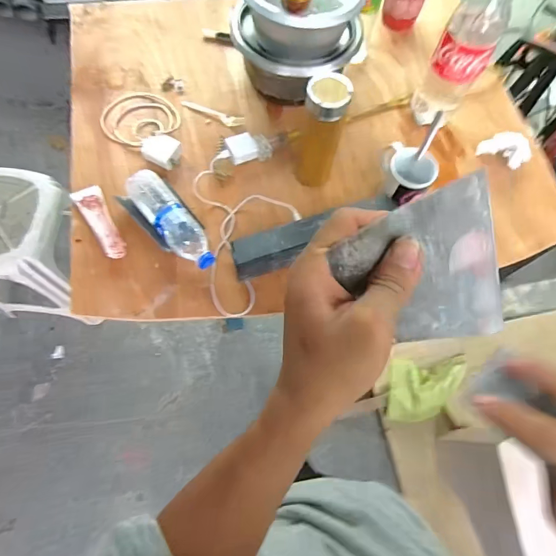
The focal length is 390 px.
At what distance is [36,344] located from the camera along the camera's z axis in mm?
1314

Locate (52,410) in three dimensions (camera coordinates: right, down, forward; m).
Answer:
(-0.761, 0.448, 1.324)

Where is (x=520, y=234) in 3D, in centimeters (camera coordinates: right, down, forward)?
(46.4, -8.3, 75.2)

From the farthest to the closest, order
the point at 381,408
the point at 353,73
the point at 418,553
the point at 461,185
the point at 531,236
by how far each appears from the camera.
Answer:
1. the point at 381,408
2. the point at 353,73
3. the point at 531,236
4. the point at 418,553
5. the point at 461,185

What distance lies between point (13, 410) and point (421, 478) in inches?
53.07

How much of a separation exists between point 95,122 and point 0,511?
127.8 cm

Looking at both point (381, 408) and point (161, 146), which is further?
point (381, 408)

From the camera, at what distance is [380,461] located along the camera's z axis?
4.070 feet

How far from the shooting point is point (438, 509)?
3.741 feet

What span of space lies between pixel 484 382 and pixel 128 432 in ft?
4.321

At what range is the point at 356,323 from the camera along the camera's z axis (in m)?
0.207

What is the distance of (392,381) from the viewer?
4.240ft

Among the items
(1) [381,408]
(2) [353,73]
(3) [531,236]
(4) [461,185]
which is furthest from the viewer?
(1) [381,408]

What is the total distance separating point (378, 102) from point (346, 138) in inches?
5.33

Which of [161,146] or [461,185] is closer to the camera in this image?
[461,185]

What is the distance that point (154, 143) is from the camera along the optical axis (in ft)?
2.447

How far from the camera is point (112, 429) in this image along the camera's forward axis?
134.7cm

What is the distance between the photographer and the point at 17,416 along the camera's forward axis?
4.359 feet

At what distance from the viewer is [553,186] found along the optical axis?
31.29 inches

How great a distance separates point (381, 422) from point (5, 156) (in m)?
1.722

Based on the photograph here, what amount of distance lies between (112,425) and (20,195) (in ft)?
2.604

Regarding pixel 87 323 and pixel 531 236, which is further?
pixel 87 323

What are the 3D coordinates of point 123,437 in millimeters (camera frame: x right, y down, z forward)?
(-527, 545, 1343)
